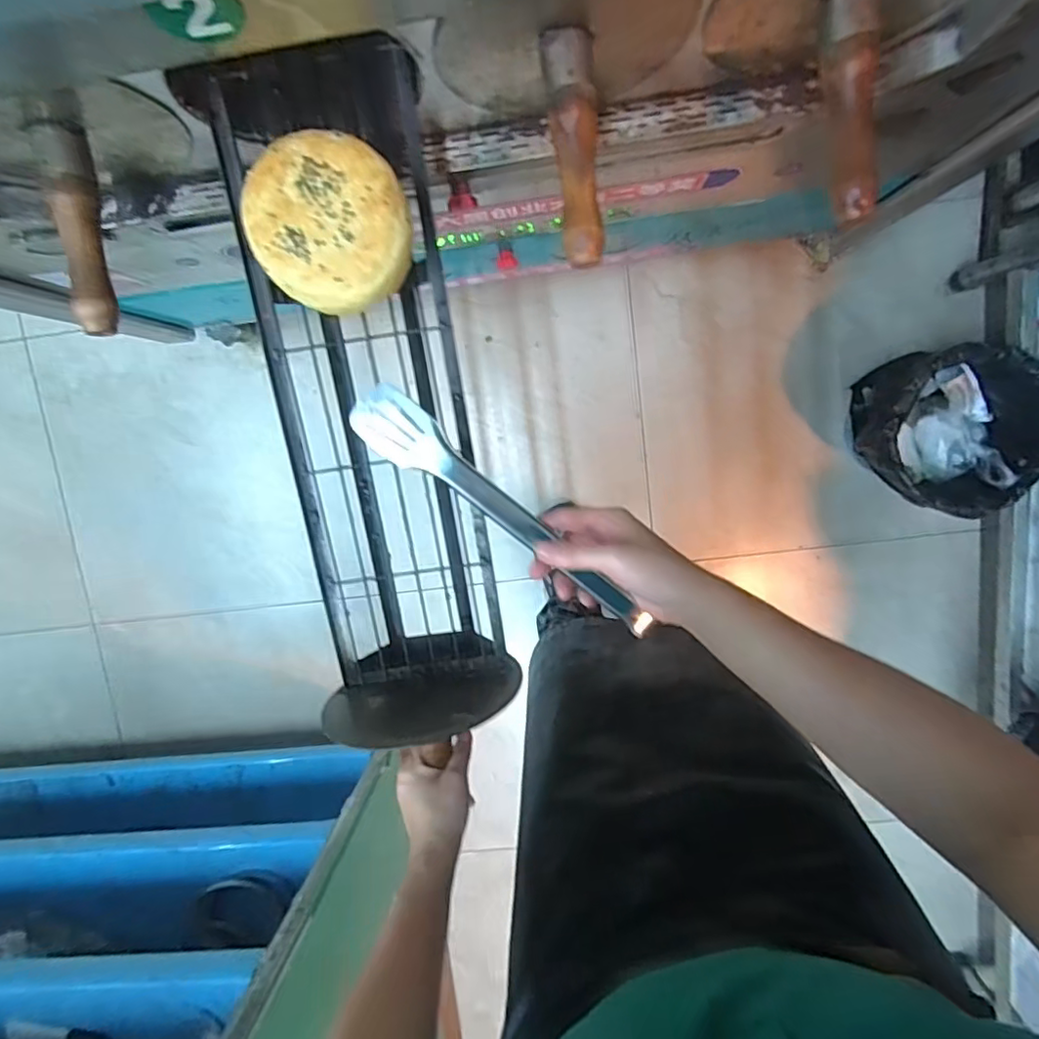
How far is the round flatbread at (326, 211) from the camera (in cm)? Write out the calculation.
Edges: (328, 130), (329, 315)
Real size ≈ 13.4 cm
Size in the image = sqrt((329 - 328)^2 + (315 - 130)^2) = 185 px
Focal length ≈ 600 px
Distance from the camera = focal length * real size / size in the image = 600 * 13.4 / 185 = 43.5 cm
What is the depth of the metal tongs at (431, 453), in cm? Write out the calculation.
Edges: (352, 409), (652, 619)
Real size ≈ 27.4 cm
Size in the image = sqrt((652 - 352)^2 + (619 - 409)^2) = 366 px
Distance from the camera = focal length * real size / size in the image = 600 * 27.4 / 366 = 44.9 cm
